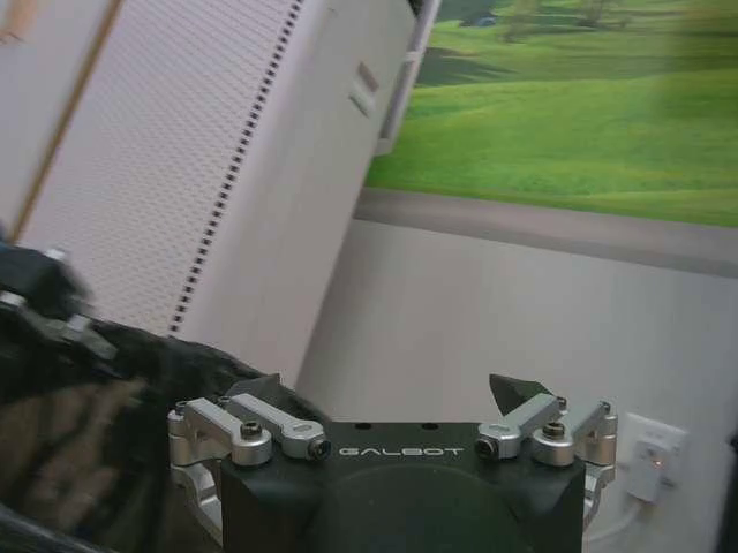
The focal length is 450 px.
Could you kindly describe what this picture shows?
A tilted view past an open black and silver gripper shows a white cabinet-like unit with a perforated panel, a picture of green grassy fields on a pale wall, and a dark, shiny, crumpled material on the left.
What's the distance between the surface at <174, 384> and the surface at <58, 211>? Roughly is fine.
Best guess: 69 centimeters.
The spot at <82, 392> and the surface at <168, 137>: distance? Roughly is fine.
Straight line: 54 centimeters.
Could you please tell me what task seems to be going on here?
No clear task can be made out, as the gripper is open and isn't holding anything.
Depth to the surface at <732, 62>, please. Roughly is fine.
80 centimeters or so.
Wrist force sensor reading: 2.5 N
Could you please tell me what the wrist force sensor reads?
It reads 2.5 N.
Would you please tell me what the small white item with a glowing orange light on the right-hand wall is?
It appears to be a plug or adapter in a wall socket.
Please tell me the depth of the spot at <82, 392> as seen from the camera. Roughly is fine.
30 centimeters.
